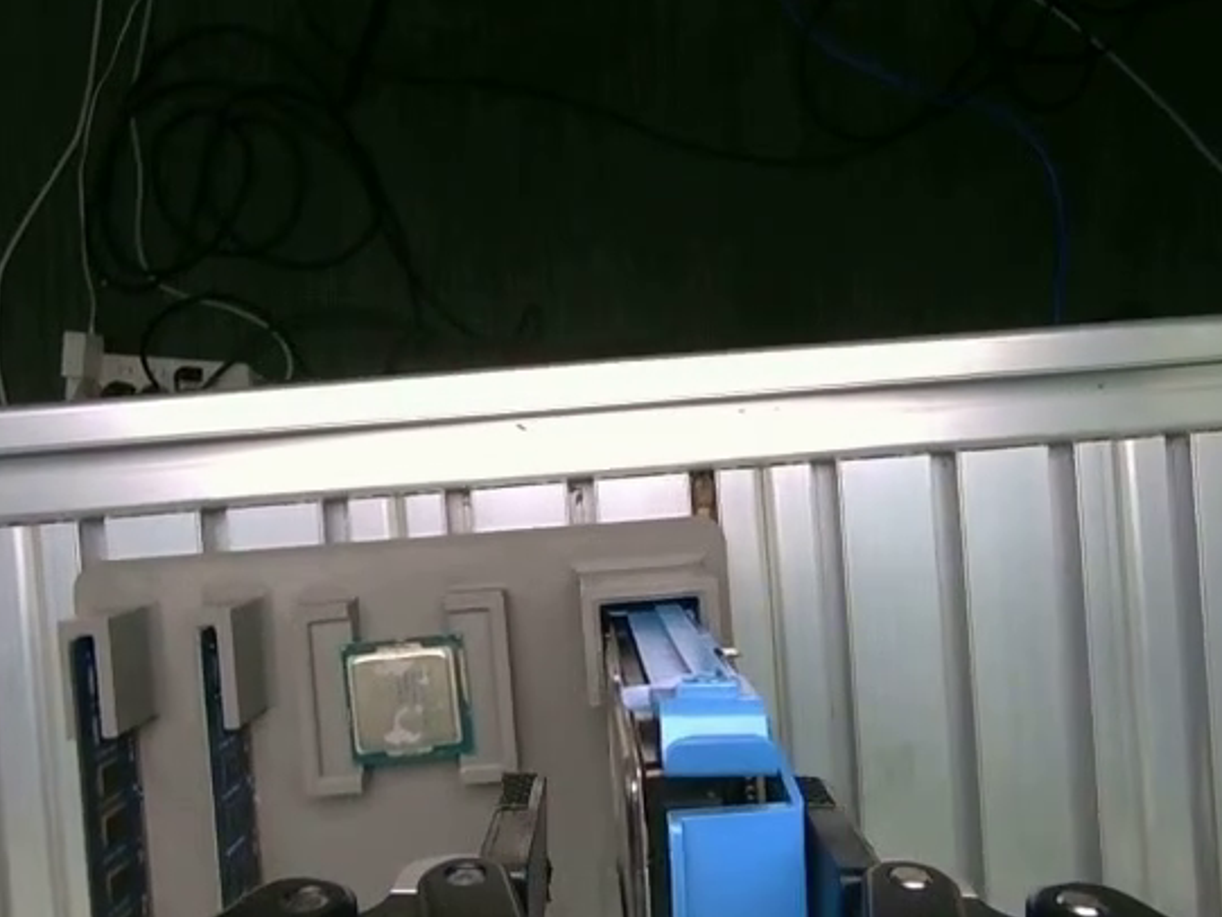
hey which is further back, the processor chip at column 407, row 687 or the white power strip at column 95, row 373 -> The white power strip.
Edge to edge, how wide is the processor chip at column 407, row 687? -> 1.4 inches.
